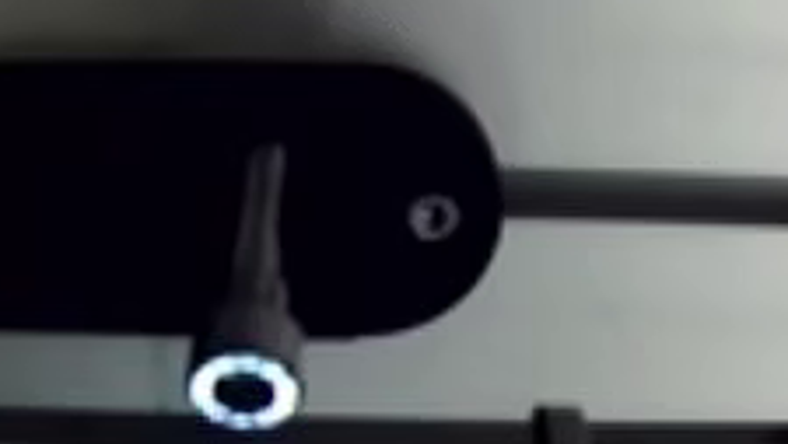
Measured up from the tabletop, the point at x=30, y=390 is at 0.000 metres.
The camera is 0.206 metres above the tabletop.
